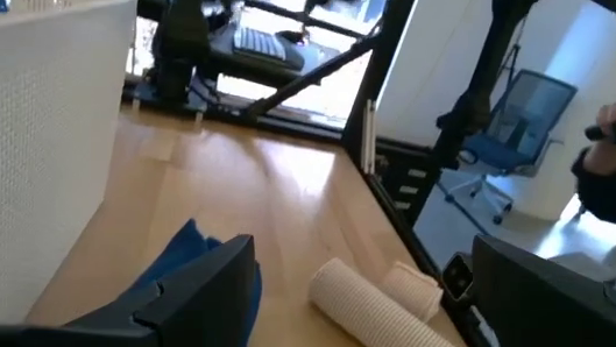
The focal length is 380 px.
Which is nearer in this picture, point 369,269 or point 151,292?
point 151,292

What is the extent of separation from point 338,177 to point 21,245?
19.52 inches

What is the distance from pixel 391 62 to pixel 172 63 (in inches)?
16.61

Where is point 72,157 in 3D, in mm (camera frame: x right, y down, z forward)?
(-179, -12, 291)

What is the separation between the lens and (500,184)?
11.797 feet

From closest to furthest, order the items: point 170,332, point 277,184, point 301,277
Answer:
point 170,332 → point 301,277 → point 277,184

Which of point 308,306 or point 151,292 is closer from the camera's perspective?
point 151,292

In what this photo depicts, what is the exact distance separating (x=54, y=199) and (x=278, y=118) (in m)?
0.550

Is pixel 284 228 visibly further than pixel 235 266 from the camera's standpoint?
Yes

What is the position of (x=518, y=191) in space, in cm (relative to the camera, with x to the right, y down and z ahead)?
(200.9, 17.3, 351.5)

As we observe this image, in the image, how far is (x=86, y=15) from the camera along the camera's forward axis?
9.42 inches

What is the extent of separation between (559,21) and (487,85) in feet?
10.339

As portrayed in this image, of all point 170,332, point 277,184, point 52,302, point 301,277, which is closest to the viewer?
point 170,332

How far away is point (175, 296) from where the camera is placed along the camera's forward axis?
0.069 m

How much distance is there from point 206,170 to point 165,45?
24.5 cm

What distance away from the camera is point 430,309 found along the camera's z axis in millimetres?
368

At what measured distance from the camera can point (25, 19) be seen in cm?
17.6

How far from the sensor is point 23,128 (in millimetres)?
203

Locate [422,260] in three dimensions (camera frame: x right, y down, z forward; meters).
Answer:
(0.154, 0.117, 0.499)

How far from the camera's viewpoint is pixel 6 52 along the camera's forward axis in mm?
170

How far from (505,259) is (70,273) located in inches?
13.84

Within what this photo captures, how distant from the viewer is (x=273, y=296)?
1.197ft

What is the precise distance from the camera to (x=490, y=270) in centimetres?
9.3
